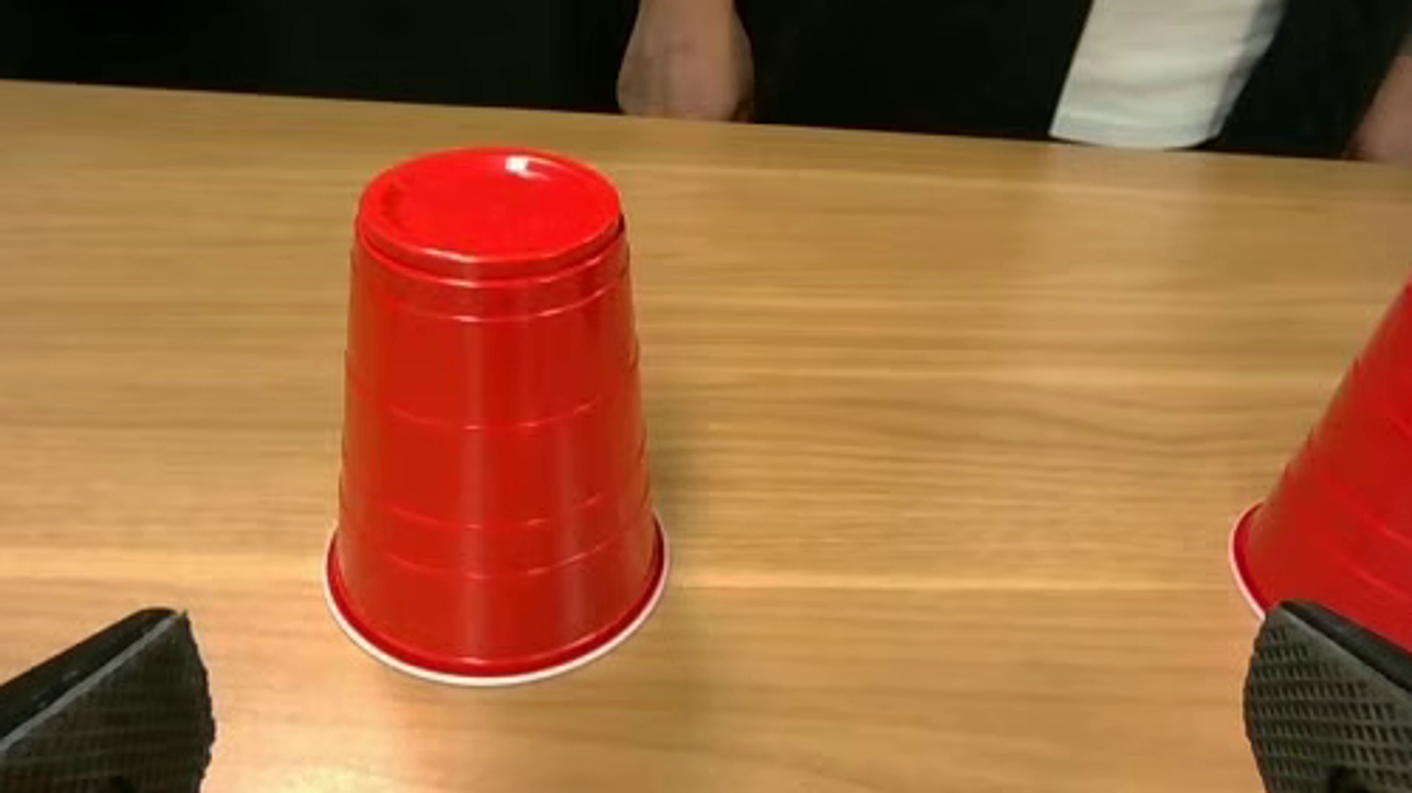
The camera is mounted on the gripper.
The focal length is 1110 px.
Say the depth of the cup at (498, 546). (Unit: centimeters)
26.5
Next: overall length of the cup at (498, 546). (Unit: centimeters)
13.5
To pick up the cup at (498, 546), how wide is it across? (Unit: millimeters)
72
